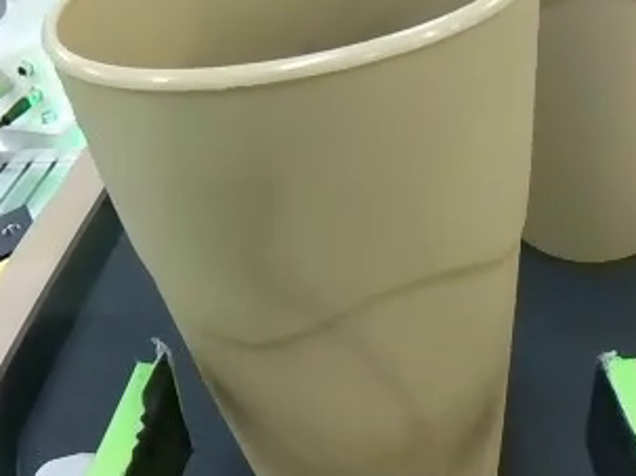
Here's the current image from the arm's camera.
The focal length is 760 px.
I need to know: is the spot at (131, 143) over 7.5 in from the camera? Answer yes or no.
no
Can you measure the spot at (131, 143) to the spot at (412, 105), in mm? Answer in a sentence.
The direct distance between the spot at (131, 143) and the spot at (412, 105) works out to 40 mm.
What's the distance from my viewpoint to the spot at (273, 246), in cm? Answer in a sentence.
The range from the camera to the spot at (273, 246) is 11.0 cm.
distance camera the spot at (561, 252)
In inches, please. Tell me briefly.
The spot at (561, 252) is at a depth of 10.9 in.
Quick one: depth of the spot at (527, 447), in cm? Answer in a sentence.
The distance between the lens and the spot at (527, 447) is 21.8 cm.
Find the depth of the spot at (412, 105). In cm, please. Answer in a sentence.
The z-distance from the camera to the spot at (412, 105) is 9.7 cm.
